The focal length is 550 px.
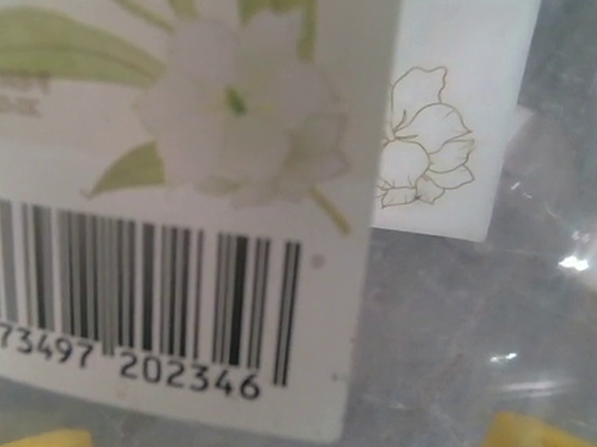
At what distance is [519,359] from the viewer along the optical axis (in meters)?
0.246

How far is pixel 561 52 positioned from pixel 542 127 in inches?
2.25

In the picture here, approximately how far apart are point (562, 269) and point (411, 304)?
7.6cm

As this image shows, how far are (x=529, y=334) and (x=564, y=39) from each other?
0.609ft

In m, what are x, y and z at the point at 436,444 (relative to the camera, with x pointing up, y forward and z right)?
(-0.092, 0.226, 0.057)

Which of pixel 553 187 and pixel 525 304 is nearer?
pixel 525 304

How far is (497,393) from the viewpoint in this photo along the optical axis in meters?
0.238

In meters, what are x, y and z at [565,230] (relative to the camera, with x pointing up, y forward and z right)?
(-0.004, 0.278, 0.132)

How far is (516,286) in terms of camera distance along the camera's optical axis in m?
0.264

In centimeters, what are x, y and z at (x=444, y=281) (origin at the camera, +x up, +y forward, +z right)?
(-2.8, 26.4, 6.9)

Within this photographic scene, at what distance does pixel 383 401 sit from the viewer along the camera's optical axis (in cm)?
23.5

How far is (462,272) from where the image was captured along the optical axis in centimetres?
26.6

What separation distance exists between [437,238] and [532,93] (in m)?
0.110

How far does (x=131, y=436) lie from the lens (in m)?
0.218

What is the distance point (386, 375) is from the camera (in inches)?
9.47

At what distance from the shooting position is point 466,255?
27.0 cm

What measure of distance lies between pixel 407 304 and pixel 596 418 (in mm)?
91

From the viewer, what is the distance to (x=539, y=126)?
1.004 feet
